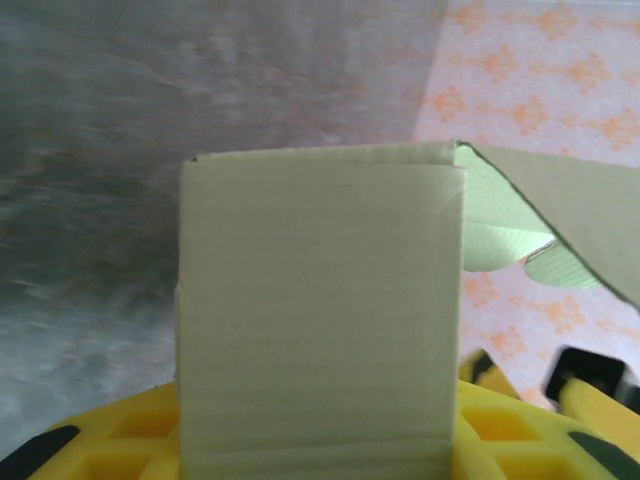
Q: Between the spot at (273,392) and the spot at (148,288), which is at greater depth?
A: spot at (148,288)
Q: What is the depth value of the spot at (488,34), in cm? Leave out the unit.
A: 62
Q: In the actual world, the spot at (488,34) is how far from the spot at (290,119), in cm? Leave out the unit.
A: 56
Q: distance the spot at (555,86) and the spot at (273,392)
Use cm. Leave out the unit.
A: 69
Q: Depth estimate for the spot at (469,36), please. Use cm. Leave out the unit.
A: 63
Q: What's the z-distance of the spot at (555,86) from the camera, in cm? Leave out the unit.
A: 58
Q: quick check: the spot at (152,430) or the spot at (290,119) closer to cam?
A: spot at (152,430)
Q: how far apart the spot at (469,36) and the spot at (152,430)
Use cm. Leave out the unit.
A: 72
